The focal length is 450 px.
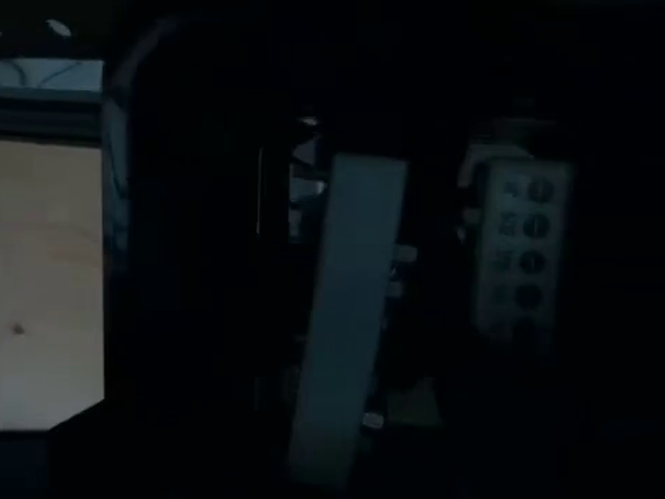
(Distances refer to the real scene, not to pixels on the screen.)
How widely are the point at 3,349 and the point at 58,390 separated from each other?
35 mm

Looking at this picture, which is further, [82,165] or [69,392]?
[82,165]

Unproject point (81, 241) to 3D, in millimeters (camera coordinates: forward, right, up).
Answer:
(196, -115, 3)

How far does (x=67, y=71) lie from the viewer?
0.602 feet

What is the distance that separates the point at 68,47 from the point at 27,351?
0.130 m

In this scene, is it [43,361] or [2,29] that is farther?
[43,361]

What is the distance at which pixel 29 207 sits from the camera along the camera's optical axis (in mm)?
204

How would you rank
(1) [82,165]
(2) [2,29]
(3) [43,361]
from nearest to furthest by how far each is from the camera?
(2) [2,29]
(3) [43,361]
(1) [82,165]

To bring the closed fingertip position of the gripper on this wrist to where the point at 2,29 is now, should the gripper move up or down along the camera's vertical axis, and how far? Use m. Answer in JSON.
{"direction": "up", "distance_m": 0.105}

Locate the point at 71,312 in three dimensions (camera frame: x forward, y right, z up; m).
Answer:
(0.188, -0.115, -0.028)

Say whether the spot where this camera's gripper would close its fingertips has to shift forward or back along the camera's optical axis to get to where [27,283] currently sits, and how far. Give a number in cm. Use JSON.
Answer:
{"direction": "forward", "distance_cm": 8.4}

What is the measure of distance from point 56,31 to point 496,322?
0.597 feet

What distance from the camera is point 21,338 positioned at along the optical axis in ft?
0.614

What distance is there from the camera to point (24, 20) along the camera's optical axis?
15.7 cm

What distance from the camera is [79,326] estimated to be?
185mm

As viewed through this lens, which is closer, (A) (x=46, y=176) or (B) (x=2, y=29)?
(B) (x=2, y=29)

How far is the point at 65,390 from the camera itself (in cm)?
17.9

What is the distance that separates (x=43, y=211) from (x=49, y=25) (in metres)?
0.085

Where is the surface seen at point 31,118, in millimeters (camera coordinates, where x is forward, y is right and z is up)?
(202, -144, 63)

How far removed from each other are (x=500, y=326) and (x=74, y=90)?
0.200m

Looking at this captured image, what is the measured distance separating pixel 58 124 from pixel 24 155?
0.031 meters

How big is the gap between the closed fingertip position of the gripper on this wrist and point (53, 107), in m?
0.178

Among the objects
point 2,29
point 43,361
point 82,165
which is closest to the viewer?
point 2,29

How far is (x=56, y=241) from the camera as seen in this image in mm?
197

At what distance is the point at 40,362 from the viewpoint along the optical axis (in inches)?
7.22

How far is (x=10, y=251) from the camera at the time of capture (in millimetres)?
199

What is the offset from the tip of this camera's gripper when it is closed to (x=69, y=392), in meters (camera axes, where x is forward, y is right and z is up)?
(0.069, -0.111, -0.041)
